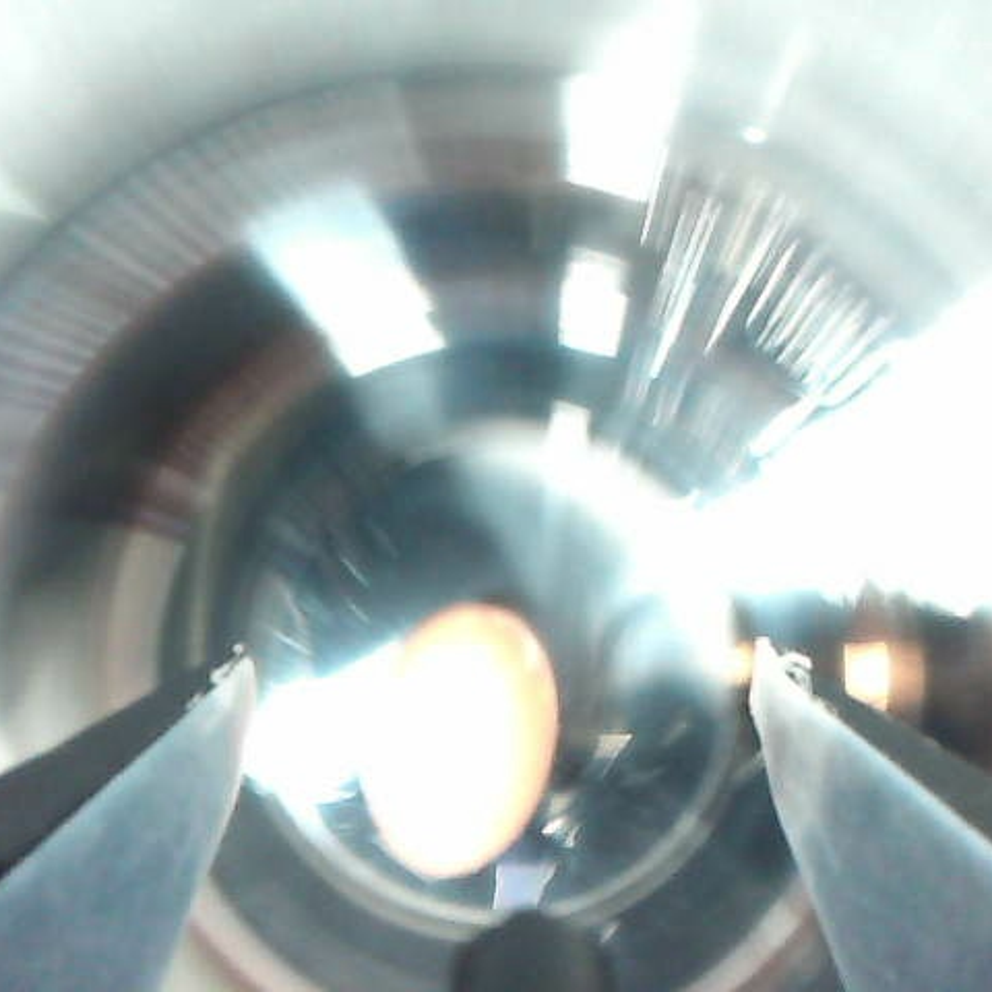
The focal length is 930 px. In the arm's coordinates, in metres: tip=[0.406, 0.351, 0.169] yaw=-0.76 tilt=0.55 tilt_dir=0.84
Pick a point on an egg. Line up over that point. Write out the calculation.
Egg: at (461, 732)
Spot straight below the gripper: (524, 668)
Error right in the image ~ -0.017 m
Error up in the image ~ -0.018 m
Image right, in the arm's axes = (cos(yaw), sin(yaw)) = (cos(-0.76), sin(-0.76)) = (0.725, -0.689)
Image up, in the arm's axes = (-sin(yaw), cos(yaw)) = (0.689, 0.725)
Move = error right * image right + error up * image up = -0.017 * (0.725, -0.689) + (-0.018) * (0.689, 0.725) = (-0.025, -0.001) m
Goal = tip + move = (0.406, 0.351) + (-0.025, -0.001) = (0.381, 0.350) m
Length of the move = sqrt((-0.025)**2 + (-0.001)**2) = 0.025 m
Already lined up (within 0.02 m)? 0.025 >= 0.02, so no
